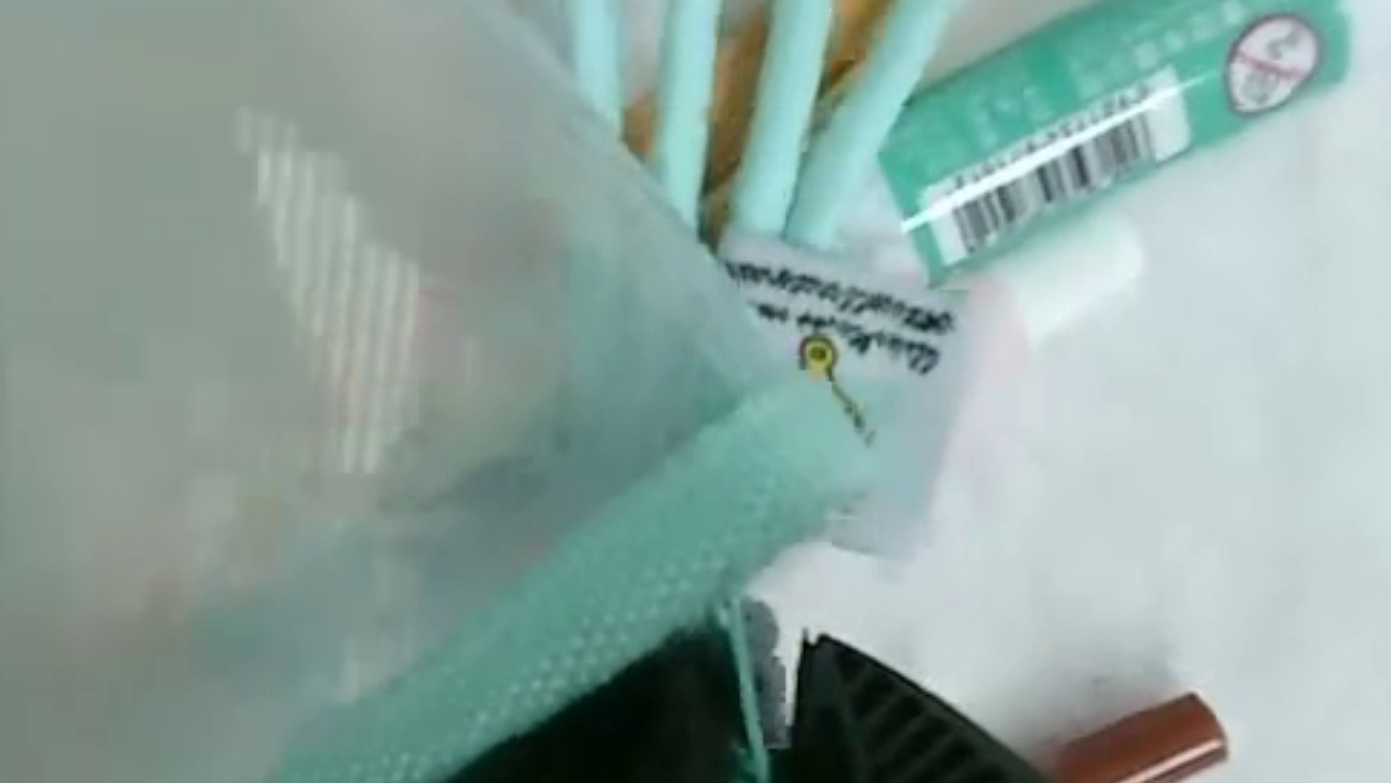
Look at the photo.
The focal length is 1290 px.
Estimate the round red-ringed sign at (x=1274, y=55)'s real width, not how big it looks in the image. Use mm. 13 millimetres.
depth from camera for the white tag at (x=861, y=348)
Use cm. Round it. 15 centimetres.
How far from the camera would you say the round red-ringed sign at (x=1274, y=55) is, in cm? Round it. 15 centimetres.
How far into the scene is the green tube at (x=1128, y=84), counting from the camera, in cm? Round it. 15 centimetres.
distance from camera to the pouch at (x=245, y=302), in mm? 154 millimetres.
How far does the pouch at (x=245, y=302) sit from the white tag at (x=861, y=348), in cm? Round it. 7 centimetres.
